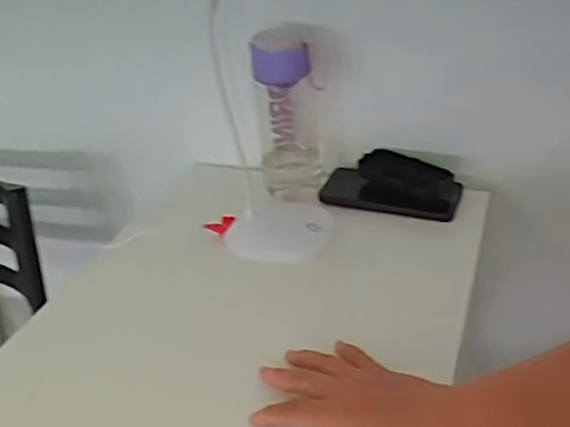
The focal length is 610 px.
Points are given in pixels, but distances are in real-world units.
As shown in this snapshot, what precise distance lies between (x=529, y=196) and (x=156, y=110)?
478 millimetres

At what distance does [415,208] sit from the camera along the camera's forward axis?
0.657m

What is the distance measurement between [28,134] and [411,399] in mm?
792

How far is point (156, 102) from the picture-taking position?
794 mm

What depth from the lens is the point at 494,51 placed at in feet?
1.166

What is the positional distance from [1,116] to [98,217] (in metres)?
0.223

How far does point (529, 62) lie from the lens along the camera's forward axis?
40.2cm

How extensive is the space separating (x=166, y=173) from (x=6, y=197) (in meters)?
0.219

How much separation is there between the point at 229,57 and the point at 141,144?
34.1 cm

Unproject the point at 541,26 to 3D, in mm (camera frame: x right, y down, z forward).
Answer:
(143, -105, 339)

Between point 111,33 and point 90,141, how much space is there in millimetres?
219

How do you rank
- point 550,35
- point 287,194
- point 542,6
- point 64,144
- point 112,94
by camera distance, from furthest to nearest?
point 64,144 → point 112,94 → point 287,194 → point 550,35 → point 542,6

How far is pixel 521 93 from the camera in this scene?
463 mm

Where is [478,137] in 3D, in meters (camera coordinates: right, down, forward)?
(0.181, -0.071, 0.564)

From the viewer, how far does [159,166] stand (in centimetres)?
88.7

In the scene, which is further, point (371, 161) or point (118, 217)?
point (118, 217)

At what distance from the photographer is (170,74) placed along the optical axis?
0.731 meters

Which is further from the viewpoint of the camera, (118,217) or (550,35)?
(118,217)

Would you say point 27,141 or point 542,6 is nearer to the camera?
point 542,6

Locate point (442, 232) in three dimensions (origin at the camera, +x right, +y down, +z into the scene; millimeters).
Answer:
(166, 20, 639)

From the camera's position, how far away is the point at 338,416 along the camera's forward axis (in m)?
0.422

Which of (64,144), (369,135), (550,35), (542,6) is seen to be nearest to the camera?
(542,6)

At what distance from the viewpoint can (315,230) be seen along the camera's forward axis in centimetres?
63.5
